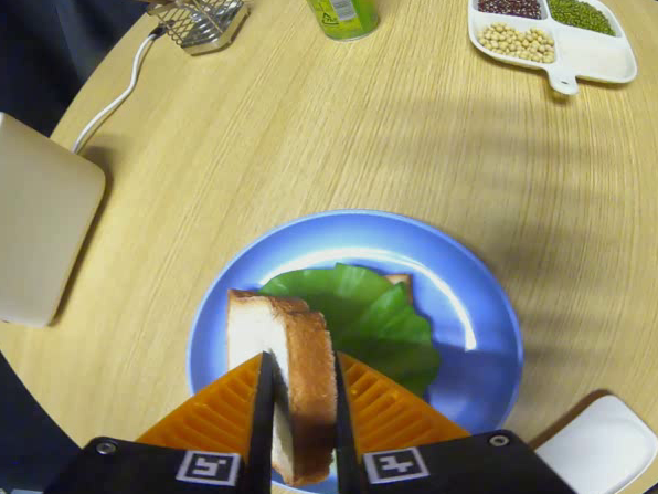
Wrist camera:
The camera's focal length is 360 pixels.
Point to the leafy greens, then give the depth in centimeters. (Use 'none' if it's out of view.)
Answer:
(372, 315), 19.9 centimeters
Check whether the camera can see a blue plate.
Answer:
yes
